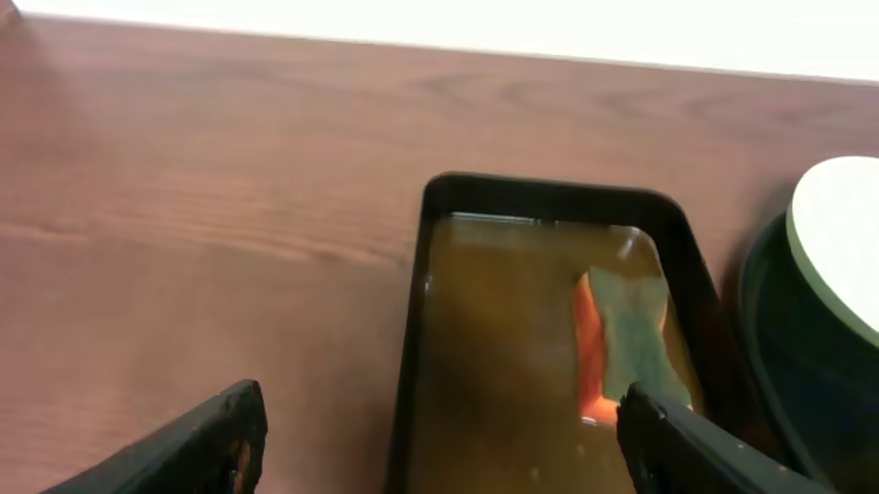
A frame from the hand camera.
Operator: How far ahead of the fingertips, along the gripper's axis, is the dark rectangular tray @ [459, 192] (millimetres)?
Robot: 249 mm
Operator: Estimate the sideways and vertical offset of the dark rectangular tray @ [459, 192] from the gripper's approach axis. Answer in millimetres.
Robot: 12 mm right, 38 mm down
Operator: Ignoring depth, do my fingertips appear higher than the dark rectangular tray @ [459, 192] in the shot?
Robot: no
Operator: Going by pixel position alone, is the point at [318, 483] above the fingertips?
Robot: no
